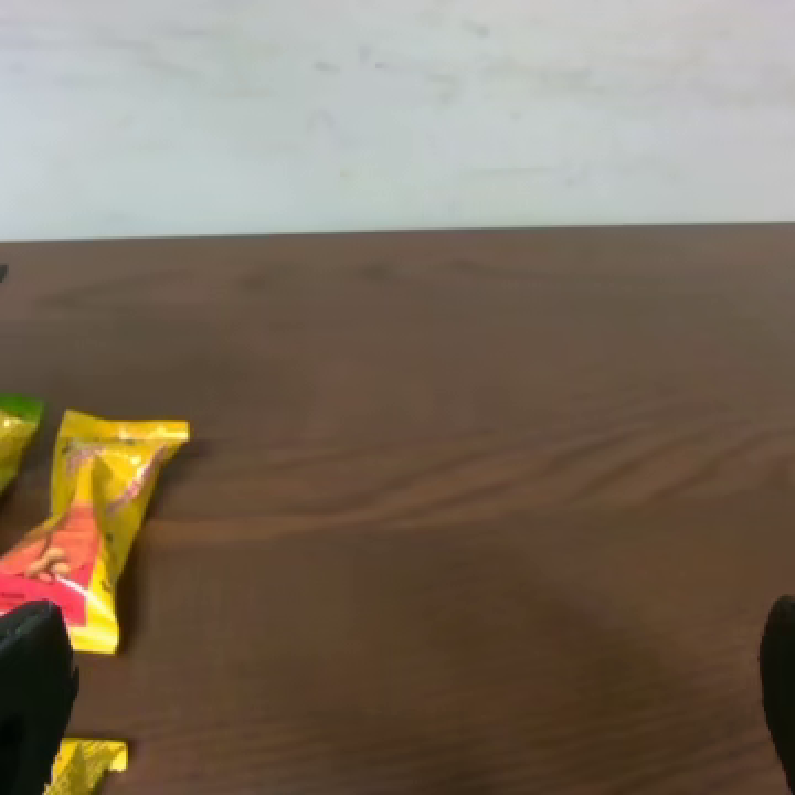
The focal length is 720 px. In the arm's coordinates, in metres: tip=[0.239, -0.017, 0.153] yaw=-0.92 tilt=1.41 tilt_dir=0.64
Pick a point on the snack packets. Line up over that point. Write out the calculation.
Snack packets: at (82, 531)
Where the gripper would land: below the picture
Offset right in the picture ≈ -0.123 m
Offset up in the picture ≈ 0.144 m
Picture right, in the arm's axes = (cos(yaw), sin(yaw)) = (cos(-0.92), sin(-0.92)) = (0.606, -0.796)
Picture up, in the arm's axes = (-sin(yaw), cos(yaw)) = (0.796, 0.606)
Move = offset right × picture right + offset up × picture up = -0.123 × (0.606, -0.796) + 0.144 × (0.796, 0.606) = (0.040, 0.185) m
Goal = tip + move = (0.239, -0.017) + (0.040, 0.185) = (0.279, 0.168) m
Distance to move = √(0.040² + 0.185²) = 0.189 m
Lined up to begin with (within 0.02 m)? 0.189 ≥ 0.02, so no
